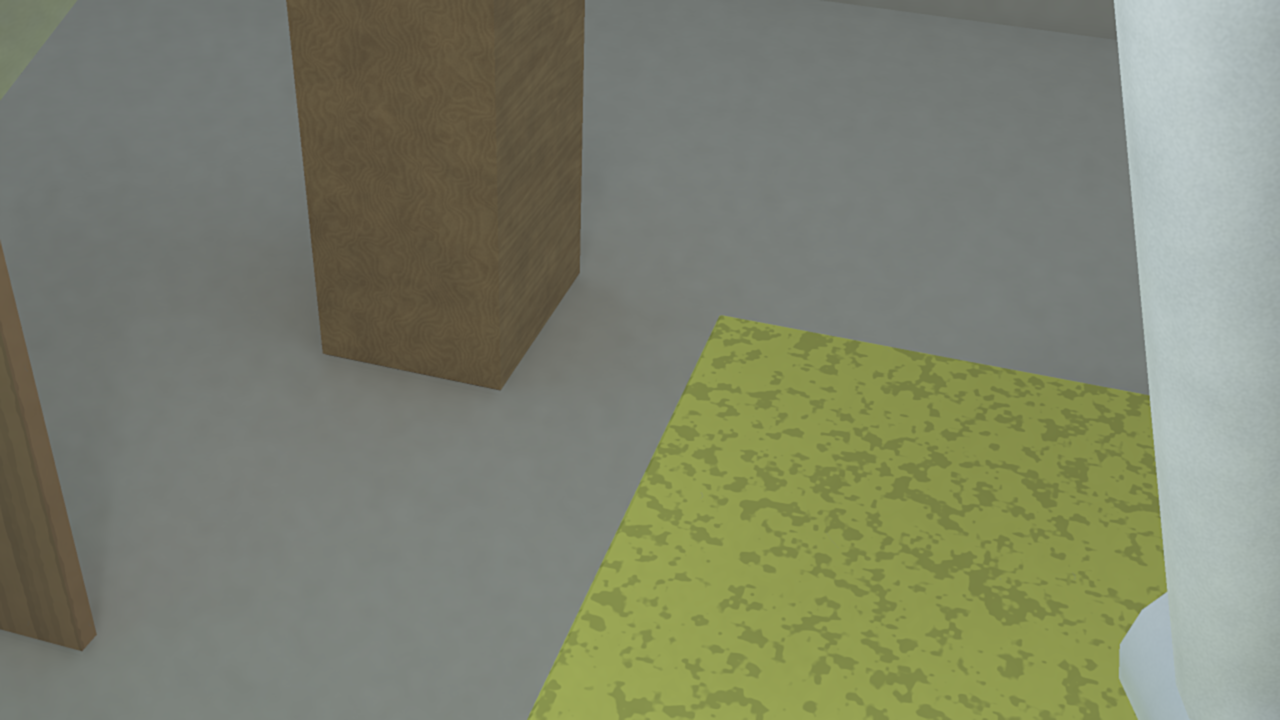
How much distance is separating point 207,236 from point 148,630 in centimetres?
106.5

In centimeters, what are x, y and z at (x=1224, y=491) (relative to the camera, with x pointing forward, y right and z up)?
(27.2, 11.5, -2.6)

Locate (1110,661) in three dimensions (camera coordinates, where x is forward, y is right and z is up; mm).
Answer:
(630, 214, -137)

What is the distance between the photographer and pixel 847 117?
3.254 meters

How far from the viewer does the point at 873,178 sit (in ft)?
9.800

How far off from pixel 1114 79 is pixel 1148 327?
138.03 inches

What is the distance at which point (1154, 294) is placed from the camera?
0.259 m

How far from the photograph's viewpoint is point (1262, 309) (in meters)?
0.243

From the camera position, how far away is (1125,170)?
3.072 m

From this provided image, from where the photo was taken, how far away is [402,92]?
2021mm

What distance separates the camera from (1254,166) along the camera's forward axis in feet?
0.747

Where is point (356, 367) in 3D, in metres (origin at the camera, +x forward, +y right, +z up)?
(2.309, -0.472, -0.013)

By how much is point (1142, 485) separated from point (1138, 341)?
184.9 cm

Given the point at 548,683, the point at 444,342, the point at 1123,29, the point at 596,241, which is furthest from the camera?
the point at 596,241

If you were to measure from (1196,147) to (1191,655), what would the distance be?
0.134m

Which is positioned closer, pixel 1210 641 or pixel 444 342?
pixel 1210 641

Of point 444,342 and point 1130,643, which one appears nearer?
point 1130,643

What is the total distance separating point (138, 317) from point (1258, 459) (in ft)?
7.762

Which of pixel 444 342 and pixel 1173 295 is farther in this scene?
pixel 444 342

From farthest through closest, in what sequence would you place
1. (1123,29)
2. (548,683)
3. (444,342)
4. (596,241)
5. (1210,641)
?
1. (596,241)
2. (444,342)
3. (548,683)
4. (1210,641)
5. (1123,29)

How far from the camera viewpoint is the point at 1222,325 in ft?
0.817

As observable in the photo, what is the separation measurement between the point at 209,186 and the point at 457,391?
90.8 centimetres

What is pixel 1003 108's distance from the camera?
131.35 inches
